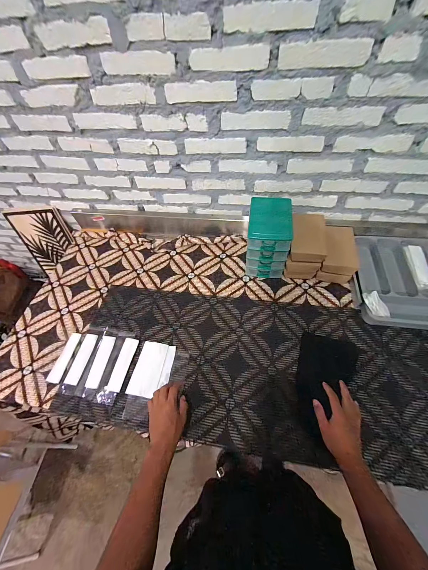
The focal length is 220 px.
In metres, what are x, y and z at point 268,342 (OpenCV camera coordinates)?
(0.172, 0.181, 0.702)

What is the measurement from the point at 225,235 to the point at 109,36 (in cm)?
65.2

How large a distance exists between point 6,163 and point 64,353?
83.4 centimetres

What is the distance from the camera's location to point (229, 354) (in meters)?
0.690

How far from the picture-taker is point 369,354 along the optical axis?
65.7cm

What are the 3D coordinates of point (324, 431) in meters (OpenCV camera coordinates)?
(0.254, 0.336, 0.511)

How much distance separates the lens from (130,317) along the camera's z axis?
78.6cm

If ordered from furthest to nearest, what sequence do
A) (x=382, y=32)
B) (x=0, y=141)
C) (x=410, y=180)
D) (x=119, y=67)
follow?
1. (x=0, y=141)
2. (x=410, y=180)
3. (x=119, y=67)
4. (x=382, y=32)

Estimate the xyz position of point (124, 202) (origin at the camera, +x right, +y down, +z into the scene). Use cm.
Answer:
(-38.7, -35.5, 96.5)

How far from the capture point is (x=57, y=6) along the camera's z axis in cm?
50.3

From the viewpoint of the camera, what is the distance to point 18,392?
2.232 ft

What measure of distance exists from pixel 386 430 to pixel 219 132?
0.925 meters

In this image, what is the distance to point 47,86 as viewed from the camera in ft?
2.115

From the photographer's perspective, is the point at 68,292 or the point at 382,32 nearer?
the point at 382,32

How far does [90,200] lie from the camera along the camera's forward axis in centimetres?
98.4

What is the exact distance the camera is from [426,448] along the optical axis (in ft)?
1.763

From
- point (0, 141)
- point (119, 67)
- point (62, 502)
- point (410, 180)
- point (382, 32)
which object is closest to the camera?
point (382, 32)

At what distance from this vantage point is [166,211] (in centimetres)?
97.0

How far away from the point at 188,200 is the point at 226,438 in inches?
32.09

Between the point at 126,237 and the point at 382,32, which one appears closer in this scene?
the point at 382,32

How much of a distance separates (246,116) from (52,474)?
1.928 metres

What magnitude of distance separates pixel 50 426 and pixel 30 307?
571mm
